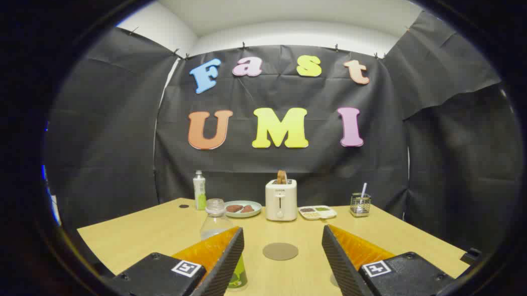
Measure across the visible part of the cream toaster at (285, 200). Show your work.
True size ≈ 12.2 cm
Opposite edges: (266, 200), (297, 200)
Size in the image = 297 − 266 = 31 px
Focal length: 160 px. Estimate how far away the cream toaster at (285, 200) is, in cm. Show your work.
Distance from the camera = focal length × true size ÷ size in the image = 160 × 12.2 ÷ 31 = 63.0 cm
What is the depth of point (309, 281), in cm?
23.2
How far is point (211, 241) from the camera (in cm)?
10.5
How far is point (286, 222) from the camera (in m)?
0.60
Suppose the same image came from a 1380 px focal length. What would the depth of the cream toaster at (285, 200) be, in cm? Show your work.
Distance from the camera = focal length × true size ÷ size in the image = 1380 × 12.2 ÷ 31 = 543.1 cm
